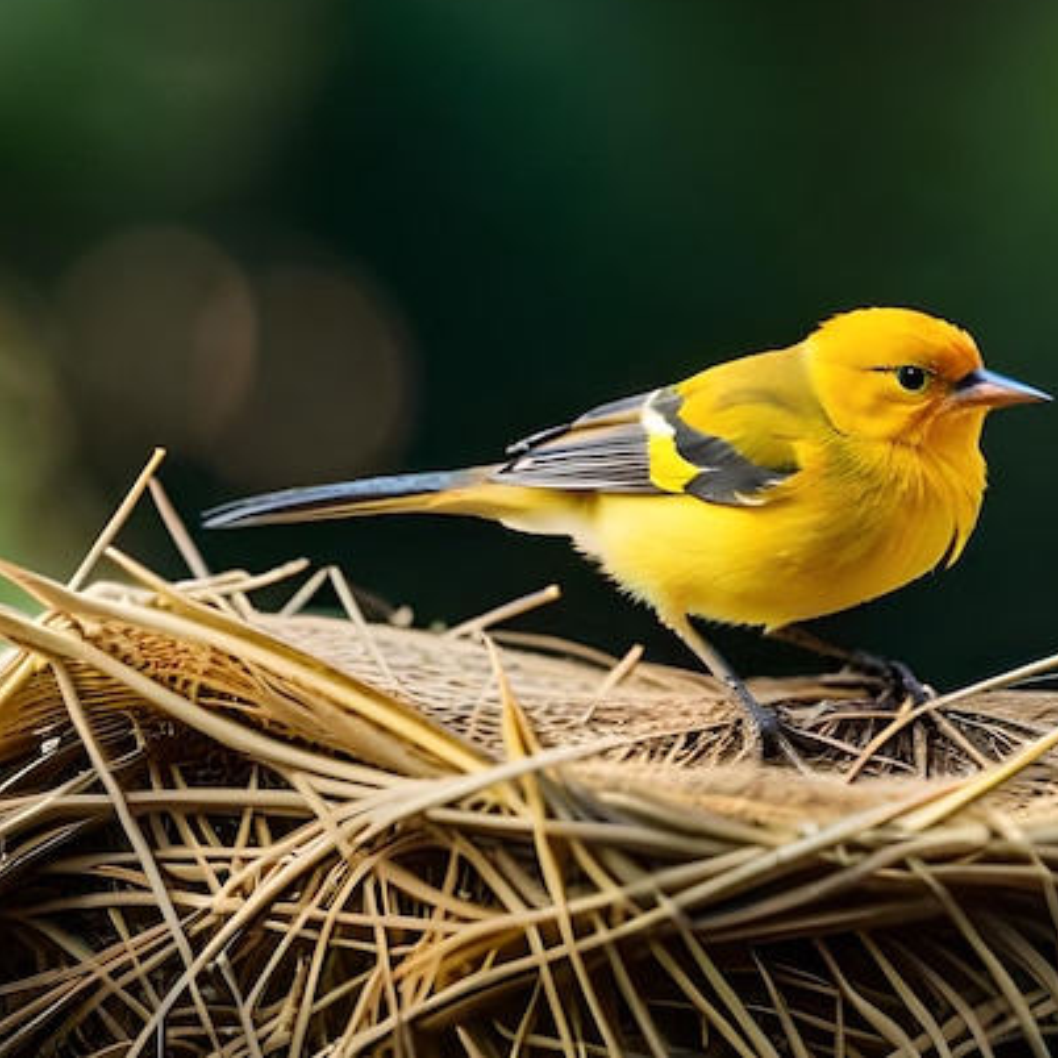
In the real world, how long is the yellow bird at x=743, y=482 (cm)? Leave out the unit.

13.0

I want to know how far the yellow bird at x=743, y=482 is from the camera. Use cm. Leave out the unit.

41.0

